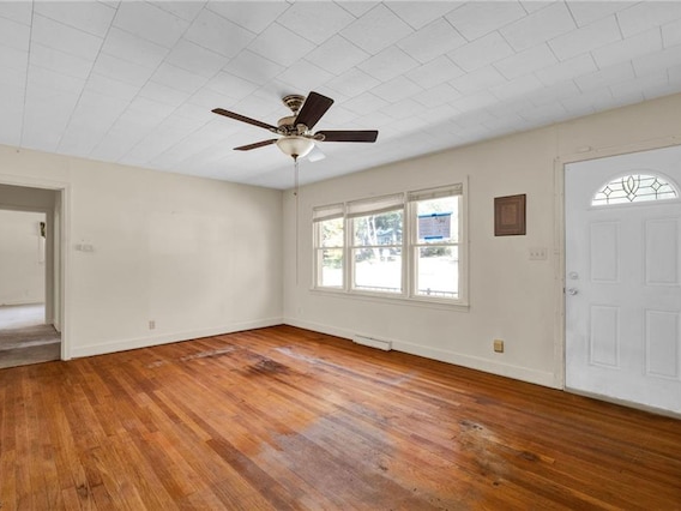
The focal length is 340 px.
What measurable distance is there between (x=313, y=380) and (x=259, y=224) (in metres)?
3.56

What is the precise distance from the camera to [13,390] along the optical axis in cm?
332

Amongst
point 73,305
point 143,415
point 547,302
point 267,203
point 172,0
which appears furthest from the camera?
point 267,203

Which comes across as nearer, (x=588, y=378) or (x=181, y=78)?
(x=181, y=78)

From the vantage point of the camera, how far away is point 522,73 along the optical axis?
8.32 ft

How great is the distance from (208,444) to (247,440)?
271 millimetres

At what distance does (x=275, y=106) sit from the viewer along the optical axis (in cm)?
298

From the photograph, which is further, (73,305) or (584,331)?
(73,305)

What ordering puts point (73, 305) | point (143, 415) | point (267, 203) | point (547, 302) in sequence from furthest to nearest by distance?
point (267, 203), point (73, 305), point (547, 302), point (143, 415)

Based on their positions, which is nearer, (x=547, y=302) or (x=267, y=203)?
(x=547, y=302)

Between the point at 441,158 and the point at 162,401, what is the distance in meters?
4.09

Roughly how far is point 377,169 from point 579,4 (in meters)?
3.39

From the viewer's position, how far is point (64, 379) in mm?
3647

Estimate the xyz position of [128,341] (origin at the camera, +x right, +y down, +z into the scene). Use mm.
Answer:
(-3023, 1220, 4853)

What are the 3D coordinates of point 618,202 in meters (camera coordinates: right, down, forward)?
(2.51, -0.48, 3.18)

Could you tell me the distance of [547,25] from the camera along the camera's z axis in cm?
201

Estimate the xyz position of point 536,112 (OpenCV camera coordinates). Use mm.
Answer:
(1800, -1320, 3214)

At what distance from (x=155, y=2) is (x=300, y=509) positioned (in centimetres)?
273

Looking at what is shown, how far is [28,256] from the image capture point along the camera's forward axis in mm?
9228

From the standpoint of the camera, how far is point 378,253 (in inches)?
207

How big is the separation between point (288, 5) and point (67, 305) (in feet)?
15.0

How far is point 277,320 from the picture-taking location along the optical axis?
6.67 metres

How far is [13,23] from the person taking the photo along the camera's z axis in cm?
189
